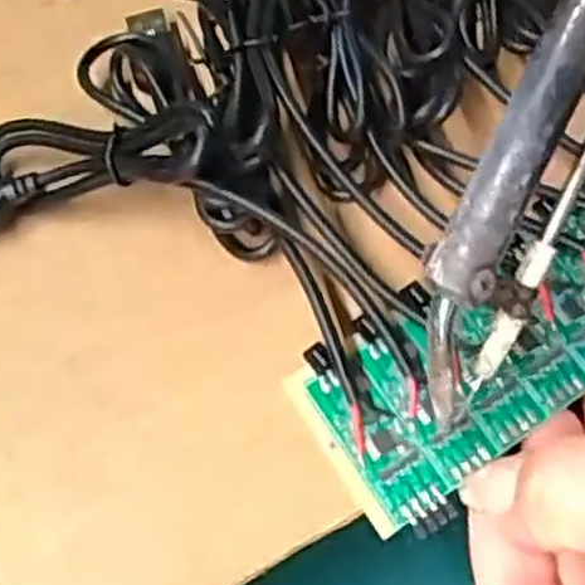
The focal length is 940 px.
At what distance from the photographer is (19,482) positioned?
0.219m

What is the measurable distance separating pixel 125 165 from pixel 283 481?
8.4cm

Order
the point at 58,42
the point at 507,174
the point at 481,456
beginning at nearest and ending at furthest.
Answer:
the point at 507,174, the point at 481,456, the point at 58,42

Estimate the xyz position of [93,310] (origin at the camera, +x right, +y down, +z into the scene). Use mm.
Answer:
(-48, 4, 238)

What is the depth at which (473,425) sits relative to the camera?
20.7cm

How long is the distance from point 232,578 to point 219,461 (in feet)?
0.082

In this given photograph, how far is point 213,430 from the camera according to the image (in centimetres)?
22.0

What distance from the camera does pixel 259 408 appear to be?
22.0 centimetres

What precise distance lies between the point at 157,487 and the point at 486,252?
8.9cm

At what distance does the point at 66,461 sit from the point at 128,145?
0.242 feet

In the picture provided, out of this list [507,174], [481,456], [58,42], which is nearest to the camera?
[507,174]

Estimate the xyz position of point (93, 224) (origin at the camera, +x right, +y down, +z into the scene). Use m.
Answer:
(-0.051, -0.018, 0.248)

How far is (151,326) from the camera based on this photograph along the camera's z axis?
0.235 metres

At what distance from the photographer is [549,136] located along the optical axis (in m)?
0.178

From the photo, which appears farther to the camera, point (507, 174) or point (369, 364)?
point (369, 364)

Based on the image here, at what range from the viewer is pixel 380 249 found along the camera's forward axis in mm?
232

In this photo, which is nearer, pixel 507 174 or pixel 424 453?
pixel 507 174

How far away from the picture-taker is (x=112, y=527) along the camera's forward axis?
0.210 metres

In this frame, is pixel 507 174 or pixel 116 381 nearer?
pixel 507 174

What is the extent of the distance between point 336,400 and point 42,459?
0.218 feet

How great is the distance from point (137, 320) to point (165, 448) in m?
0.034

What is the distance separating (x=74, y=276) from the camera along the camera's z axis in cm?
24.3

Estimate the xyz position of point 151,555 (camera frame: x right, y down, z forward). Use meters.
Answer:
(-0.028, 0.054, 0.206)
